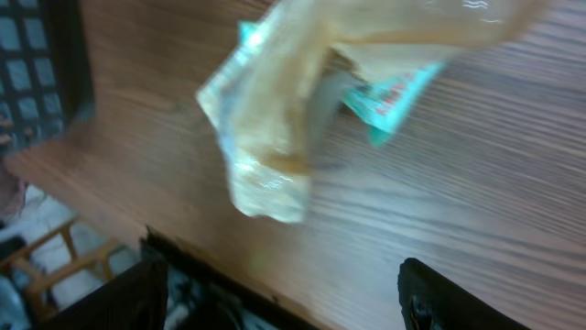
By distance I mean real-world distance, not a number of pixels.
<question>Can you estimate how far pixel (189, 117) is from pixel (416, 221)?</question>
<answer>0.234 metres</answer>
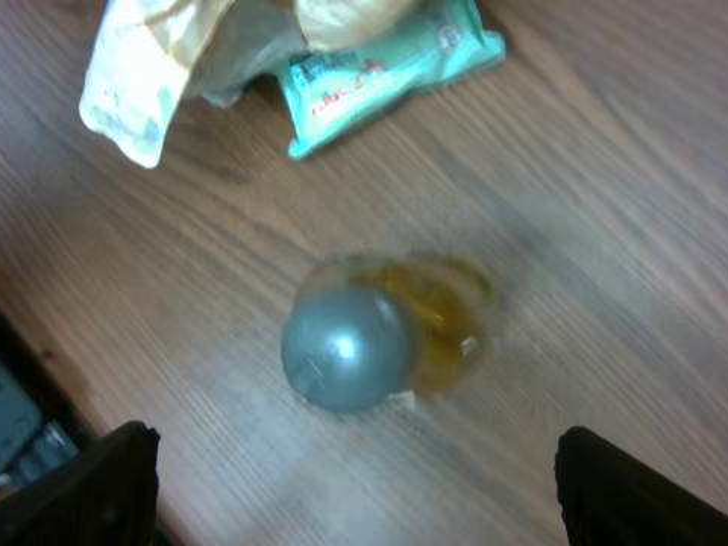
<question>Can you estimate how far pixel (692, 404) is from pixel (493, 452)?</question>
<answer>0.099 metres</answer>
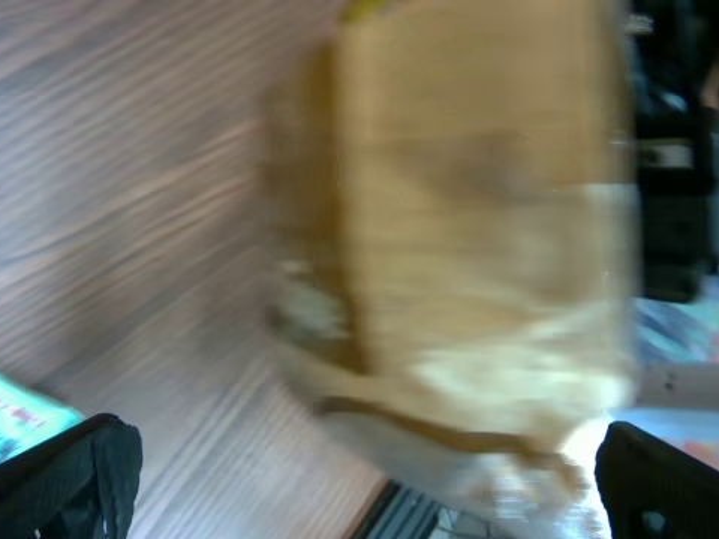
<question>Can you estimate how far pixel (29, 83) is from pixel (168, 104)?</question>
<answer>0.088 metres</answer>
